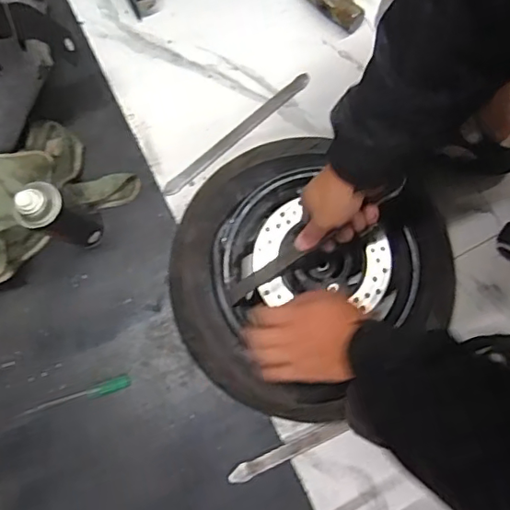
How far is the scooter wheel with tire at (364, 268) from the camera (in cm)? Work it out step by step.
Edges: (168, 279), (456, 279)
Real size ≈ 38.9 cm
Size in pixels = 456 - 168 = 288 px
Focal length ≈ 540 px
Depth = focal length · real size / size in pixels = 540 · 38.9 / 288 = 72.9 cm
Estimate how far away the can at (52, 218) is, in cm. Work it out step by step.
Edges: (13, 199), (103, 229)
Real size ≈ 12.7 cm
Size in pixels = √((103 - 13)² + (229 - 199)²) = 95 px
Depth = focal length · real size / size in pixels = 540 · 12.7 / 95 = 72.2 cm
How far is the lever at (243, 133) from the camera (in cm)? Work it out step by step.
Edges: (163, 195), (309, 76)
Real size ≈ 30.2 cm
Size in pixels = √((309 - 163)² + (195 - 76)²) = 188 px
Depth = focal length · real size / size in pixels = 540 · 30.2 / 188 = 86.7 cm
